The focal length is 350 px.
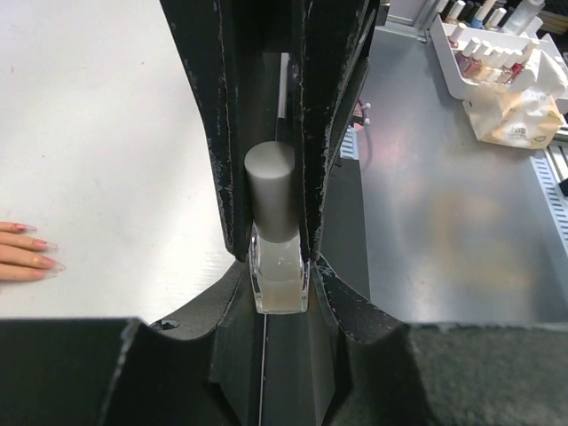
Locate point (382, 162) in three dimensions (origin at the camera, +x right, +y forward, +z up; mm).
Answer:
(153, 550, 88)

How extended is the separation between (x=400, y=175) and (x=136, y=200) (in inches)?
15.23

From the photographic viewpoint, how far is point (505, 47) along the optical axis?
706 millimetres

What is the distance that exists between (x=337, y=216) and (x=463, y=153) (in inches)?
11.24

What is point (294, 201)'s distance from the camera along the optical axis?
0.318 ft

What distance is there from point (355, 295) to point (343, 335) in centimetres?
3.4

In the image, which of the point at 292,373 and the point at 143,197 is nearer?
the point at 292,373

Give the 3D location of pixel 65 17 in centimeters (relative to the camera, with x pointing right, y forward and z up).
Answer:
(-35.5, 55.3, 32.3)

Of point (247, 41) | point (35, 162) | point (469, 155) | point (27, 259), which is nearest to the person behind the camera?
point (247, 41)

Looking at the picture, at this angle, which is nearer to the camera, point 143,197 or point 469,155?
point 143,197

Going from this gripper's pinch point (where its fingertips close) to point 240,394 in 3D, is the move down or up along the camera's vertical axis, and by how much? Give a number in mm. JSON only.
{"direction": "down", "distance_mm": 30}

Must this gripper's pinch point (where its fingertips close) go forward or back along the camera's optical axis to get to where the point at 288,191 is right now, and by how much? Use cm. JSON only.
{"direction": "back", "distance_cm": 5.5}

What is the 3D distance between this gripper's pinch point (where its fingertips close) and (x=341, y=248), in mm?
320

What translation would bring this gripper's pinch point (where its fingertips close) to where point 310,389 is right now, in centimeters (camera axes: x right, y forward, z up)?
(2.8, 22.5, -16.7)

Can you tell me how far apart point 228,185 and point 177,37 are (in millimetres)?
38

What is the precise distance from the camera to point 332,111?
8.5 centimetres

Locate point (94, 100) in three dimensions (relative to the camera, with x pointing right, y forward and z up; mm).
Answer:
(-273, 492, 168)

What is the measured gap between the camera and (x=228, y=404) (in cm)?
7.2

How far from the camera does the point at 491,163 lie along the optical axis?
60.4cm

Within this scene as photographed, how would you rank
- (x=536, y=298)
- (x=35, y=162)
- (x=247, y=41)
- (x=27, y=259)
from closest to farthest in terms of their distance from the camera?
(x=247, y=41) < (x=27, y=259) < (x=35, y=162) < (x=536, y=298)

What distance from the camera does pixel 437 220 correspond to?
1.708 ft

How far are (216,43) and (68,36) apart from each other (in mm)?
607

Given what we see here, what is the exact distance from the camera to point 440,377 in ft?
0.107

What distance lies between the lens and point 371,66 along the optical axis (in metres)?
0.658

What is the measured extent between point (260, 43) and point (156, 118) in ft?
1.437

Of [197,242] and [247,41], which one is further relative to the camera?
[197,242]

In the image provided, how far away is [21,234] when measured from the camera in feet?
1.266
